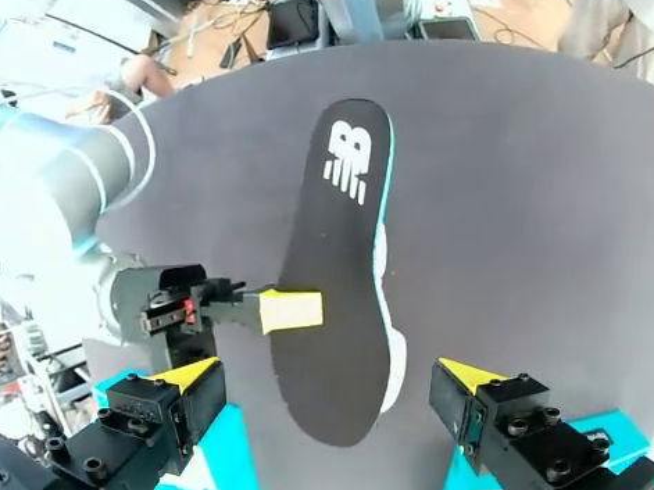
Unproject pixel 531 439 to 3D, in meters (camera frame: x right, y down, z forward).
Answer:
(0.046, 0.044, 0.044)

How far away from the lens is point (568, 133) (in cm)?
31.5

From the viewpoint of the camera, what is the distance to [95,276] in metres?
0.207

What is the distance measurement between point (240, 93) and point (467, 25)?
2.562ft

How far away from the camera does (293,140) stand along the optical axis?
0.436 meters

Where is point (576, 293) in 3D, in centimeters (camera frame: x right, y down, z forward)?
(38.2, 7.1, 32.4)

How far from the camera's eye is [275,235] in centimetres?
45.2

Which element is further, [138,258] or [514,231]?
[514,231]

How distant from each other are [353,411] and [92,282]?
0.249m

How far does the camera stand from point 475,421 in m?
0.064

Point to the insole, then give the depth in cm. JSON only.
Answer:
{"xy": [339, 275], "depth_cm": 18.9}

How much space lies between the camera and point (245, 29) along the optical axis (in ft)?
4.180

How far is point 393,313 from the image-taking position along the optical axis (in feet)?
1.336

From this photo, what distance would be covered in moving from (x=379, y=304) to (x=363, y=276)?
2.0cm

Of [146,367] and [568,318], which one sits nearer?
[568,318]

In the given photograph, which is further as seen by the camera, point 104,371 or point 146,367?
point 104,371

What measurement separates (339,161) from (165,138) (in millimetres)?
496

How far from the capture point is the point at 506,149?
1.148 feet
